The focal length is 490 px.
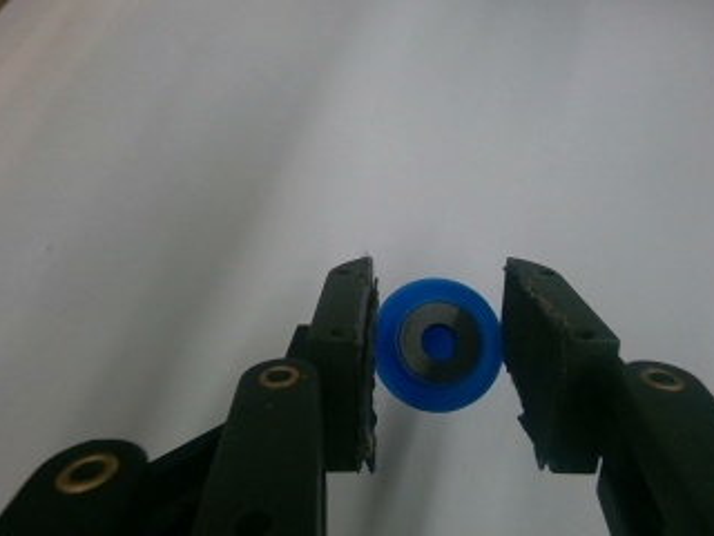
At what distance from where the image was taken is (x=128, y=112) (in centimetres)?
17.5

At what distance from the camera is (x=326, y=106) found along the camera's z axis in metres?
0.179

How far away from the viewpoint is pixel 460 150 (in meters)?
0.174

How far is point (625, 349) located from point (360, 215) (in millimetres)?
97

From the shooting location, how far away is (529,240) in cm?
16.2

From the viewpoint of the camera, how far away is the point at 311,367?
7.3cm

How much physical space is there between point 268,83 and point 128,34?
0.186ft

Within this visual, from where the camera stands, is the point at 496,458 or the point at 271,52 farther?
the point at 271,52

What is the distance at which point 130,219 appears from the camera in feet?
0.523

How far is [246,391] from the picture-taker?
6.8 centimetres

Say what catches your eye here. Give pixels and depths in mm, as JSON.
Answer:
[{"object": "small blue wheel", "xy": [438, 345], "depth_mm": 88}]

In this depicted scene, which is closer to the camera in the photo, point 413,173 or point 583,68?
point 413,173

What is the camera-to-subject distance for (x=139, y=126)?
0.173m

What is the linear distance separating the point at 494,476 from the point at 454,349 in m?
0.067

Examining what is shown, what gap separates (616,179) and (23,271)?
199mm

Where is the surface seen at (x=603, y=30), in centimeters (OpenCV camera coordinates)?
(10.7, -10.3, 20.0)

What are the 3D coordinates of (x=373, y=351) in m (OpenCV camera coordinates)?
(0.003, 0.015, 0.089)

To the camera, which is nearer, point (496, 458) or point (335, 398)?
point (335, 398)
